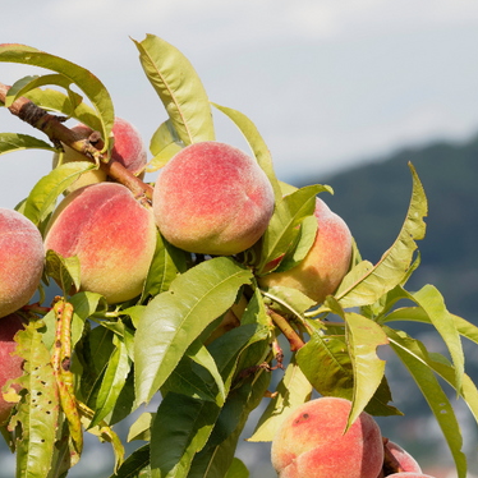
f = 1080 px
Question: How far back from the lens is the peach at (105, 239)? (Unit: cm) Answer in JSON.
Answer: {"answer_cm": 60.9}

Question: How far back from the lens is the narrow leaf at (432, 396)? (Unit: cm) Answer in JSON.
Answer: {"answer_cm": 63.5}

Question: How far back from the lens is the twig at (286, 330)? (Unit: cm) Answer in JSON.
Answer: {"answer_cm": 62.2}

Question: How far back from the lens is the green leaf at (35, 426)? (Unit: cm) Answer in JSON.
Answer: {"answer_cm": 55.1}

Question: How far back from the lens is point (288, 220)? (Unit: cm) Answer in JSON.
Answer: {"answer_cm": 62.1}

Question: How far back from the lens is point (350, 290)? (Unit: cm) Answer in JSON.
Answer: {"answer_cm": 63.0}

